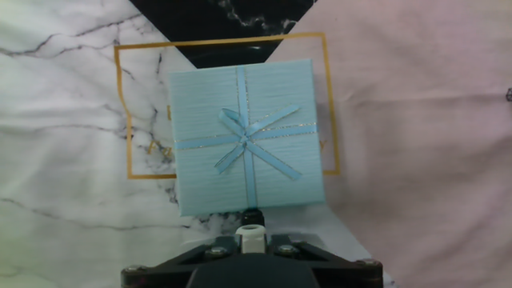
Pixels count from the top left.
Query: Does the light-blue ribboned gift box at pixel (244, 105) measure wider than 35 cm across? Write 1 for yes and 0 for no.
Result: 0
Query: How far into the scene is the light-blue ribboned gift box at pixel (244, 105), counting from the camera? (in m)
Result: Approximately 0.375 m.
